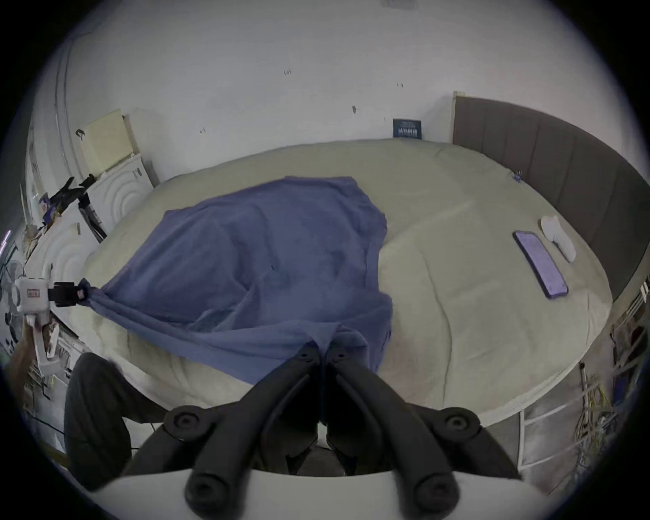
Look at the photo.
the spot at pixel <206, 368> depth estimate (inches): 7
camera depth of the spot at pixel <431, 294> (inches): 9
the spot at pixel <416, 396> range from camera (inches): 6
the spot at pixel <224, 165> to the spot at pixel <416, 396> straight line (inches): 50
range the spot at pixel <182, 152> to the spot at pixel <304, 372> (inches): 64
